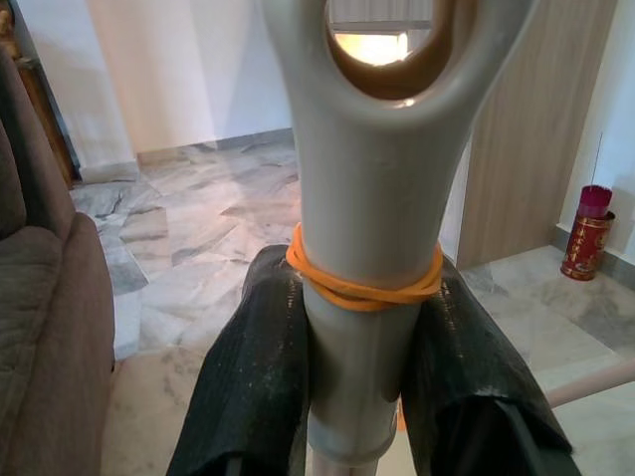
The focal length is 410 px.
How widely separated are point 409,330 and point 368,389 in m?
0.016

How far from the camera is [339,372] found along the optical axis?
0.237ft

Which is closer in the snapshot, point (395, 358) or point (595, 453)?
point (395, 358)

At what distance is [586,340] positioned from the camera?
1.155 m

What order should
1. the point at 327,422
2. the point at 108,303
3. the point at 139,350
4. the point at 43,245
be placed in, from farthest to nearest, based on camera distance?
the point at 139,350
the point at 108,303
the point at 43,245
the point at 327,422

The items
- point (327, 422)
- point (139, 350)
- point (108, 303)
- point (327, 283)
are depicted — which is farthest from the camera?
point (139, 350)

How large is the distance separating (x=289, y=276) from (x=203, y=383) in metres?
0.022

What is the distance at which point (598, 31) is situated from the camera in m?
1.196

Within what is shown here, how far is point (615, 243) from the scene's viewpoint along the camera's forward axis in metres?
1.356

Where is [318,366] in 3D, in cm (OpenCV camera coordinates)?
(0.0, 2.3, 7.4)

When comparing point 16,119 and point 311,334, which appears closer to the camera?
point 311,334

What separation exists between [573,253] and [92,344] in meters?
1.451

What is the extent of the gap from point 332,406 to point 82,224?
1.085 meters

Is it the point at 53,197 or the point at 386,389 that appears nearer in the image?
the point at 386,389

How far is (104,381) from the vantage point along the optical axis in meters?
0.885

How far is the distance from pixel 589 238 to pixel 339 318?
5.016 feet

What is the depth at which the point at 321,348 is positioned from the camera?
70 mm

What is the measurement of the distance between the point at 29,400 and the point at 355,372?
25.35 inches

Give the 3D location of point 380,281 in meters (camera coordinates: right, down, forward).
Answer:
(0.009, 0.007, 0.061)

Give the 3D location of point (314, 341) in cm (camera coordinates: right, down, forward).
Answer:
(-0.1, 1.8, 7.1)

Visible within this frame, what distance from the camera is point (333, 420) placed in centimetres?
8.4

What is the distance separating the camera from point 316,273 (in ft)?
0.205

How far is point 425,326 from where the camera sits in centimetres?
6.8
